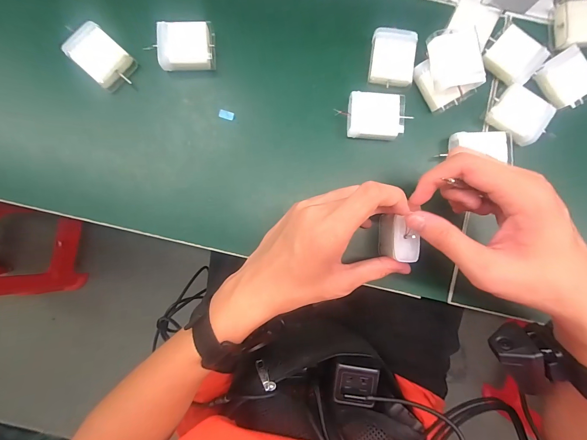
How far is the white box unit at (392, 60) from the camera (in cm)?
27.3
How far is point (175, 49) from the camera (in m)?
0.264
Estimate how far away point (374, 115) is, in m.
0.265
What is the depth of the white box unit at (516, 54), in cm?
27.3
